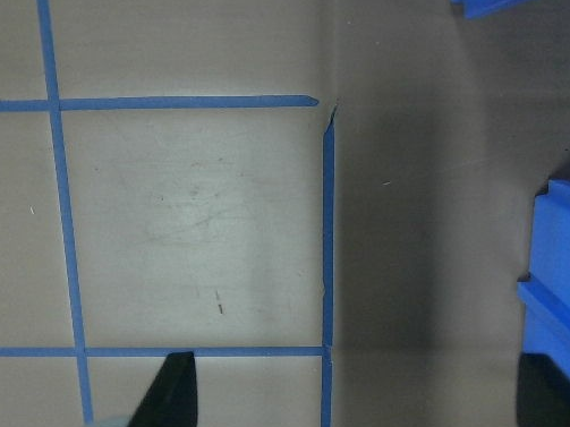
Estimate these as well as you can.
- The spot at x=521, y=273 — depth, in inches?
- 19.1 in
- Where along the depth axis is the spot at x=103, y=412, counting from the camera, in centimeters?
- 54.6 cm
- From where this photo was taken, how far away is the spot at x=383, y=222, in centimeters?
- 48.1 cm
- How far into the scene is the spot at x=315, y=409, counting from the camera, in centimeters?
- 53.3 cm
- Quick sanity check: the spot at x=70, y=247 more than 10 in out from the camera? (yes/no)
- Yes
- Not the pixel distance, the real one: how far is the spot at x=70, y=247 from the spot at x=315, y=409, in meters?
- 0.287 m
